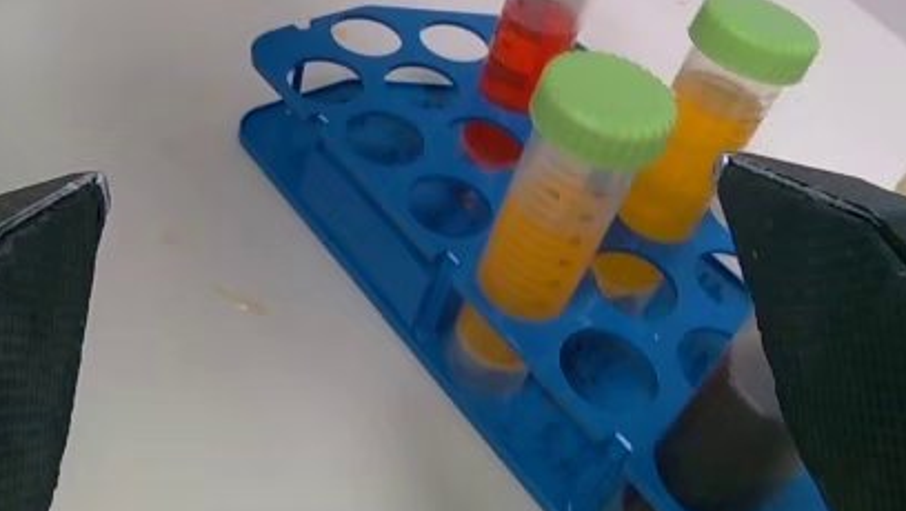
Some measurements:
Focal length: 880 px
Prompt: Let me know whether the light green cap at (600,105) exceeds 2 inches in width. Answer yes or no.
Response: No.

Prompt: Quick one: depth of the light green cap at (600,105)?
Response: 214 millimeters.

